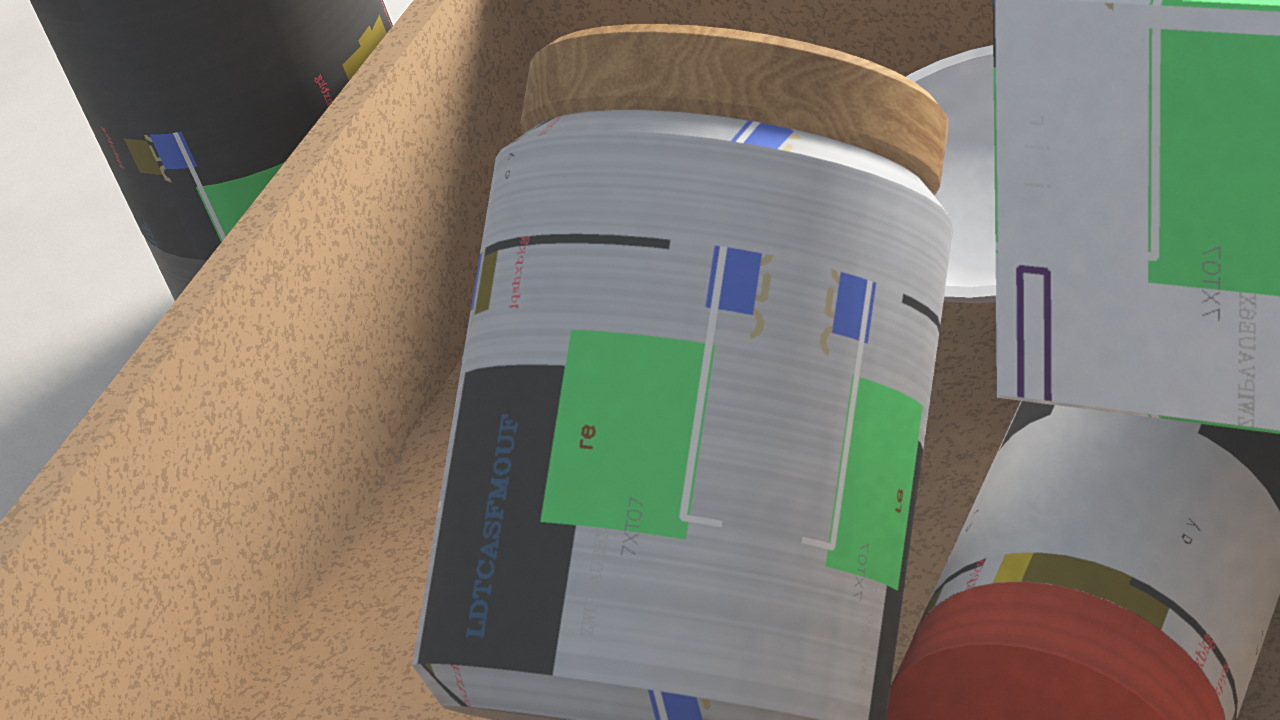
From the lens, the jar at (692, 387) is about 45.9 cm away.
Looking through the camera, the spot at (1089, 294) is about 44.3 cm away.
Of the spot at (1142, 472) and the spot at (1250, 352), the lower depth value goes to the spot at (1250, 352).
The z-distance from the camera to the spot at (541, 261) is 47.4 cm.
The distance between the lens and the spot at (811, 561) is 46.1 cm.
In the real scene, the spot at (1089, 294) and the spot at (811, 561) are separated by 6.2 cm, point to point.
